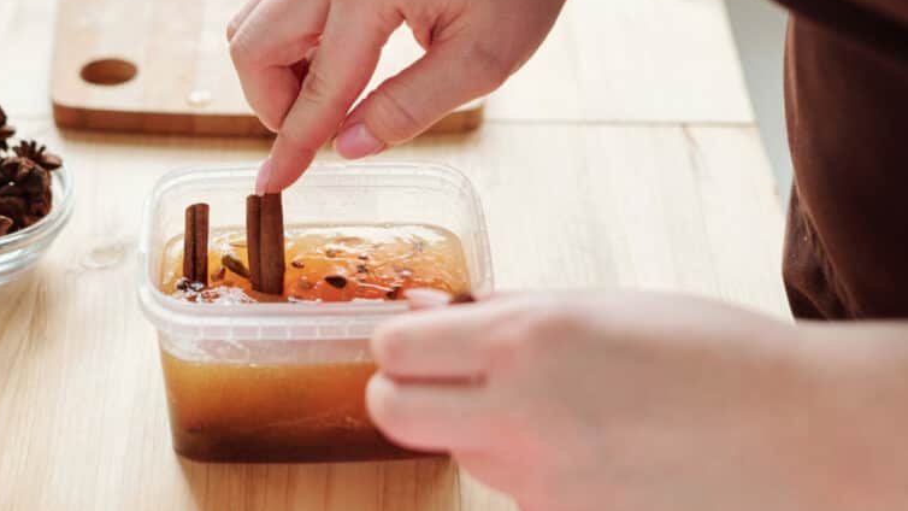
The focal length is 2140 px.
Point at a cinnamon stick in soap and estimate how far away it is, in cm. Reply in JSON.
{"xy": [272, 245], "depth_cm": 77.4}
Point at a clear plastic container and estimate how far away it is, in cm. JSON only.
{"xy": [286, 327], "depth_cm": 73.6}
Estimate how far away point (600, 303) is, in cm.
64.1
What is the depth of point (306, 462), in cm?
77.1
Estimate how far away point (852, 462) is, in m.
0.626
